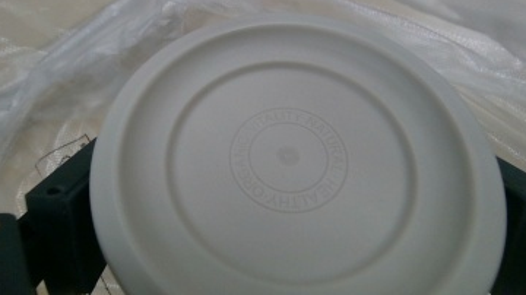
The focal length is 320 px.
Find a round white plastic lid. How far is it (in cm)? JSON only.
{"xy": [295, 174], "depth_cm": 7.1}
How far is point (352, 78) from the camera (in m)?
0.079
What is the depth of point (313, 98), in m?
0.078
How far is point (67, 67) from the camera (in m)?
0.165
